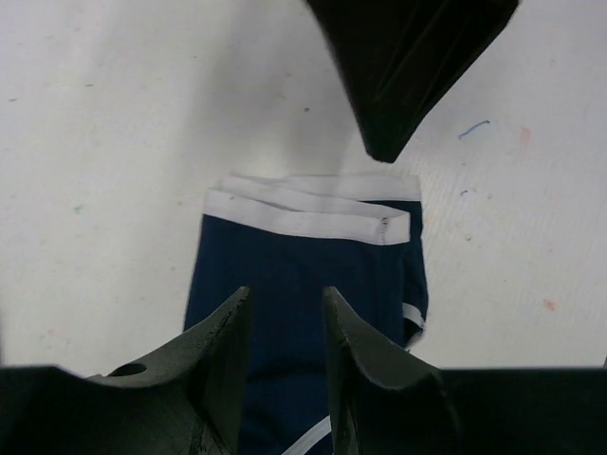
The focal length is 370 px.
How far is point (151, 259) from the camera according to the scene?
25.0 centimetres

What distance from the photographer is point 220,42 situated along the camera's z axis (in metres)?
0.26

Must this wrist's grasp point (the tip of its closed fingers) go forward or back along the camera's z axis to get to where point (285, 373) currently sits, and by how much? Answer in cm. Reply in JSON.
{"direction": "forward", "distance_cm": 9.3}

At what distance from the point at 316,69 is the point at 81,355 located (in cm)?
25.3

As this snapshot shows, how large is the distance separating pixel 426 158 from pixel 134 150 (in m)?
0.20

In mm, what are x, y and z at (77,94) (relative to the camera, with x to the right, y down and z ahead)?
(-161, -95, 254)

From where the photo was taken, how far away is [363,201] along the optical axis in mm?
252

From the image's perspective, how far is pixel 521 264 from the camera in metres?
0.25

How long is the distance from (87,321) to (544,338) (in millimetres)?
311

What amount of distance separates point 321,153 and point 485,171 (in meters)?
0.11

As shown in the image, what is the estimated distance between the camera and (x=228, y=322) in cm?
10.2

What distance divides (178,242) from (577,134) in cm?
28.5

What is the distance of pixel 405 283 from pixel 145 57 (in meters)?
0.24

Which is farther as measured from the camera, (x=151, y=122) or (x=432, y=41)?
(x=151, y=122)

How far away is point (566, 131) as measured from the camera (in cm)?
25.4

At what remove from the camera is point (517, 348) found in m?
0.25

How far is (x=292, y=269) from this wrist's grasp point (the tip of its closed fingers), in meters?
0.10

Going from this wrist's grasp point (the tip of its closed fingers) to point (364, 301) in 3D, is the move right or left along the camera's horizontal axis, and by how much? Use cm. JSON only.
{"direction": "right", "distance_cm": 4.5}

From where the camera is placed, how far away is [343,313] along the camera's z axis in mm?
113

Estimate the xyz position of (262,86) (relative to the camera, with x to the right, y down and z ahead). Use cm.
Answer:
(-3.3, -9.9, 25.4)

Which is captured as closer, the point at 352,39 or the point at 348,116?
the point at 352,39

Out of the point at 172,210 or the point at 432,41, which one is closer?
the point at 432,41

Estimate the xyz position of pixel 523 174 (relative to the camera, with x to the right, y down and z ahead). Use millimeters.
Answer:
(147, -38, 253)

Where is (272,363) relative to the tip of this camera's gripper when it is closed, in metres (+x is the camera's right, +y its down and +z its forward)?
(-0.016, 0.063, 0.093)

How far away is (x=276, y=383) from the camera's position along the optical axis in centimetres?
24.1
